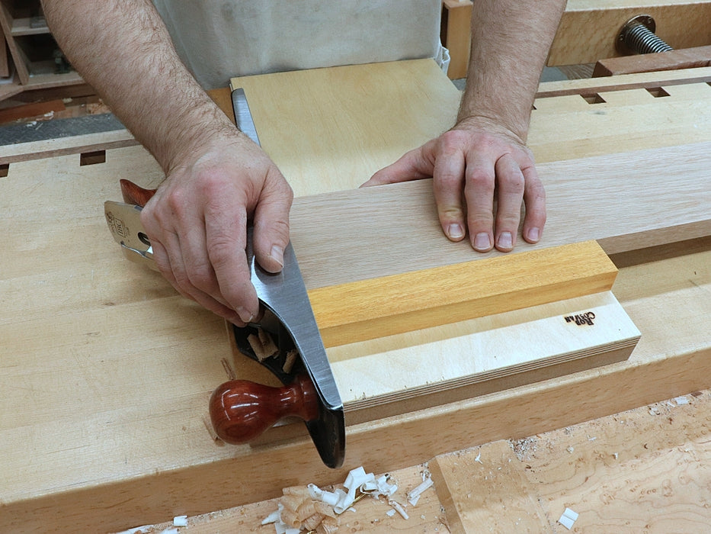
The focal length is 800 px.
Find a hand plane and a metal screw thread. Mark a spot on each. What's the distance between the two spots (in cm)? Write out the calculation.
Hand plane: pixel (275, 321), depth ≈ 57.3 cm
Metal screw thread: pixel (644, 40), depth ≈ 102.8 cm
Difference across the image ≈ 54.0 cm
Depth difference = 102.8 - 57.3 = 45.5 cm
Total distance = √(difference across the image² + depth difference²) = √(54.0² + 45.5²) = 70.6 cm
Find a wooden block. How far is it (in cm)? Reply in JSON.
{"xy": [457, 291], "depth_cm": 59.0}
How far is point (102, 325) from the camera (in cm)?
62.9
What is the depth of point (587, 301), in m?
0.623
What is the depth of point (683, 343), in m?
0.635
